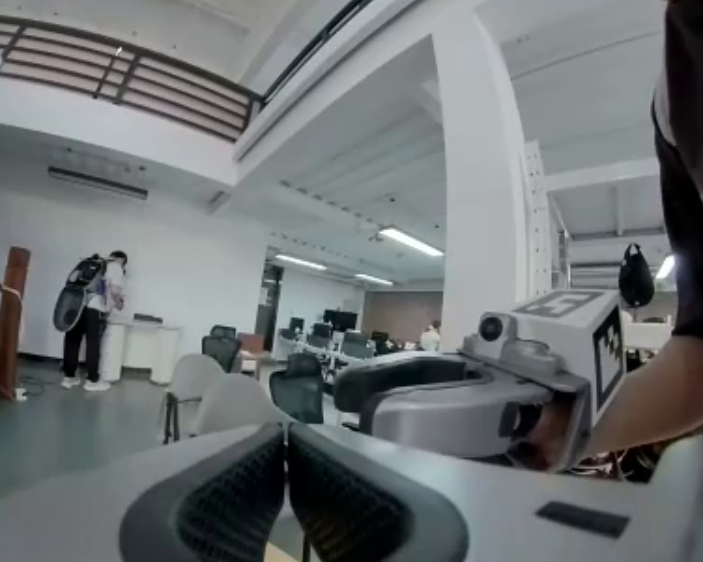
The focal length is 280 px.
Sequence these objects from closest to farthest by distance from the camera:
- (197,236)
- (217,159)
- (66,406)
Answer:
1. (66,406)
2. (217,159)
3. (197,236)

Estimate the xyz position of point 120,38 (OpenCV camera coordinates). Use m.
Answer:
(-4.318, -5.112, 3.383)

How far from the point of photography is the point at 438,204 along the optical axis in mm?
3412

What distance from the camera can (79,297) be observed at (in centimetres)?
211.6

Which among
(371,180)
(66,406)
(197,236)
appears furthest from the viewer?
(197,236)

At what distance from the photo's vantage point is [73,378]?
1972 millimetres

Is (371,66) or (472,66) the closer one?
(472,66)

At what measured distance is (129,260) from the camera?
289.6 centimetres

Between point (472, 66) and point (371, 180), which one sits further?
point (371, 180)

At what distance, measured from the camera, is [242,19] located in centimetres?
371.5

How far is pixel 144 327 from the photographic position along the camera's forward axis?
3.01m

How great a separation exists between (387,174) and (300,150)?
1.10 metres

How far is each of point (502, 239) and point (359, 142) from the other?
6.481 feet

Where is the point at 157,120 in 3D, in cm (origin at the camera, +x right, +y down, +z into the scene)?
(-183.1, -164.4, 213.2)

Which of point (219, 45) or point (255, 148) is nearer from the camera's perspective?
point (255, 148)

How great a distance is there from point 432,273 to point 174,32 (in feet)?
22.86

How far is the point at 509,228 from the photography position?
0.79 meters

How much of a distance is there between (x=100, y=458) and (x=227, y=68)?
690.6cm

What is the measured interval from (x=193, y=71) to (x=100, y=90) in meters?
1.08

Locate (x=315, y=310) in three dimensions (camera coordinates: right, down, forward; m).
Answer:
(-0.742, 0.626, 5.822)

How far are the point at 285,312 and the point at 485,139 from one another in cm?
497.9

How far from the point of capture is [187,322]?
3.49m

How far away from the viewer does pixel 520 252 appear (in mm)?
789
